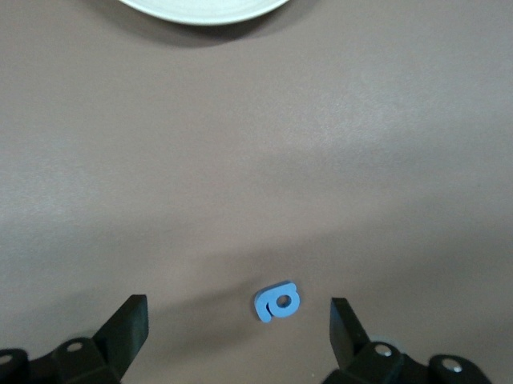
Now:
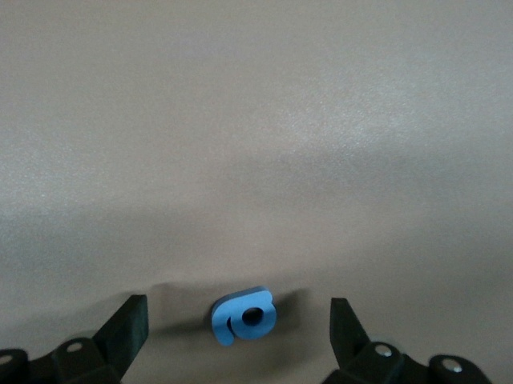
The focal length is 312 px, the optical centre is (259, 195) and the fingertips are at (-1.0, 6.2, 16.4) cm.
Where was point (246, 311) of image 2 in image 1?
[278, 298]
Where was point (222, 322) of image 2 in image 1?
[262, 307]
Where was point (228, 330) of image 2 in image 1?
[267, 312]
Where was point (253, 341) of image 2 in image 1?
[284, 318]
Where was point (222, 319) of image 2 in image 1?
[262, 304]
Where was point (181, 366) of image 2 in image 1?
[236, 338]
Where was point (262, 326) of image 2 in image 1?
[291, 307]
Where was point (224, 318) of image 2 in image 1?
[264, 303]
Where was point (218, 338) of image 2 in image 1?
[261, 318]
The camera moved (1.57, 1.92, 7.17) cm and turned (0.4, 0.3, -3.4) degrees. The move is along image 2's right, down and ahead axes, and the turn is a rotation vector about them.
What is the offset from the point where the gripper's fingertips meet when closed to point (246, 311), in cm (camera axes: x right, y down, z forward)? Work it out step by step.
Same point in image 1: (278, 298)
Lens distortion: small
Corrected for the turn = (278, 298) rotated by (-0.4, -0.3, 3.4) degrees = (270, 301)
Shift in x = 270 − 246 = 24 px
Pixels from centre = 270 − 259 = 11 px
Depth = (focal length × move right − pixels from centre × move ahead) / shift = (312 × 1.57 − 11 × 7.17) / 24 = (489.84 − 78.87) / 24 = 410.97 / 24 = 17.1 cm
Right of the camera = (x − centre x) × depth / focal length = (246 − 259) × 17.1 / 312 = -0.7 cm
Down from the camera = (y − centre y) × depth / focal length = (311 − 195) × 17.1 / 312 = 6.4 cm
Offset = (right, down, depth) − fingertips = (-0.7, 6.4, 17.1) − (-1.0, 6.2, 16.4) = (0.3, 0.2, 0.7) cm
Between the fingers? maybe
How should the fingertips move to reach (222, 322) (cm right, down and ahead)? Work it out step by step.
Same point in image 1: (262, 307)
Lens distortion: small
Corrected for the turn = (262, 307) rotated by (-0.4, -0.3, 3.4) degrees = (254, 309)
Shift in x = 254 − 222 = 32 px
Pixels from centre = 254 − 259 = -5 px
Depth = (focal length × move right − pixels from centre × move ahead) / shift = (312 × 1.57 − (-5) × 7.17) / 32 = (489.84 − (-35.85)) / 32 = 525.69 / 32 = 16.4 cm
Right of the camera = (x − centre x) × depth / focal length = (222 − 259) × 16.4 / 312 = -1.9 cm
Down from the camera = (y − centre y) × depth / focal length = (322 − 195) × 16.4 / 312 = 6.7 cm
Offset = (right, down, depth) − fingertips = (-1.9, 6.7, 16.4) − (-1.0, 6.2, 16.4) = (-0.9, 0.5, 0.0) cm
Between the fingers? yes
